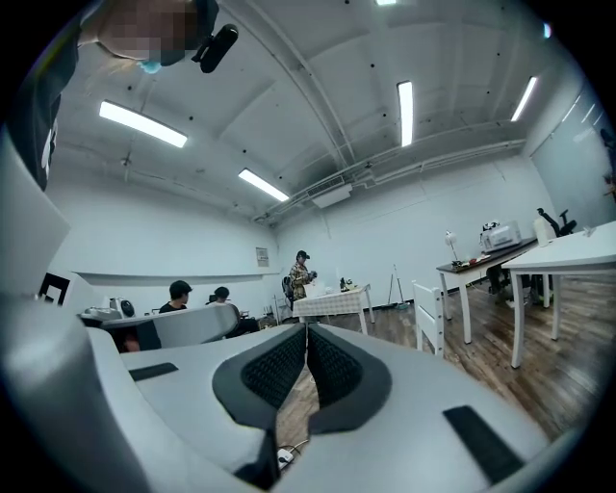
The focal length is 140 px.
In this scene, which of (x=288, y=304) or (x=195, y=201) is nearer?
(x=195, y=201)

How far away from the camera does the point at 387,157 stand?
8.696 feet

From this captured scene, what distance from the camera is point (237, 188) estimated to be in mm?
2911

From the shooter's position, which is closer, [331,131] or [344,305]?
[344,305]

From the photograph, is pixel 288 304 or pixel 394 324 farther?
pixel 288 304

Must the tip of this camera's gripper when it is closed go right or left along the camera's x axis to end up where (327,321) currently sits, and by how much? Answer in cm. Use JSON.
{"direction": "right", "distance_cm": 38.9}

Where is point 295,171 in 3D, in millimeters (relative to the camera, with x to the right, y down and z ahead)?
(-291, -1763, 3015)

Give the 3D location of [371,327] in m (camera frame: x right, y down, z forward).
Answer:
(1.042, 1.302, 2.159)

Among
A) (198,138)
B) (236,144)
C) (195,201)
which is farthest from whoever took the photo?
(195,201)

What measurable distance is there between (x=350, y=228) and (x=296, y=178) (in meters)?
1.789

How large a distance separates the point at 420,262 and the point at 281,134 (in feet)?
12.144

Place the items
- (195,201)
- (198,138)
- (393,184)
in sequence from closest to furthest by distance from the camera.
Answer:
(198,138), (195,201), (393,184)

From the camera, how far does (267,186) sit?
2.450 meters

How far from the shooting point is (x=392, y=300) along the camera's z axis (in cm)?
289.4

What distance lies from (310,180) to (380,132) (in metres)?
1.960

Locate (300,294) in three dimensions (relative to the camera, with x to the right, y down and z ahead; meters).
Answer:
(-0.149, 0.801, 2.579)

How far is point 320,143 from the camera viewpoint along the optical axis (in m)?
2.442

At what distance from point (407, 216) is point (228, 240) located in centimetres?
413.1

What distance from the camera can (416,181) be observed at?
2811 millimetres

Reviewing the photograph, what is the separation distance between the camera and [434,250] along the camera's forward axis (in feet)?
8.381

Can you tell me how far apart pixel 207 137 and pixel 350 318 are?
4.334m

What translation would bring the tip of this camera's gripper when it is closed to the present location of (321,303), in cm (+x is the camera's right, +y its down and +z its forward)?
(18.2, 66.8, 177.7)

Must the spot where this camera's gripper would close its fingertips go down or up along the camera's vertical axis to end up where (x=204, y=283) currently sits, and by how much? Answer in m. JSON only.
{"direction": "down", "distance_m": 0.591}

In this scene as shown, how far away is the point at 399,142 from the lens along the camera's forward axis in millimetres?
2656

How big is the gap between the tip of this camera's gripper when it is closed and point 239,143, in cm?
288.2

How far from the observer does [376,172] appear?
313.4 centimetres

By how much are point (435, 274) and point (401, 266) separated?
77.5 cm
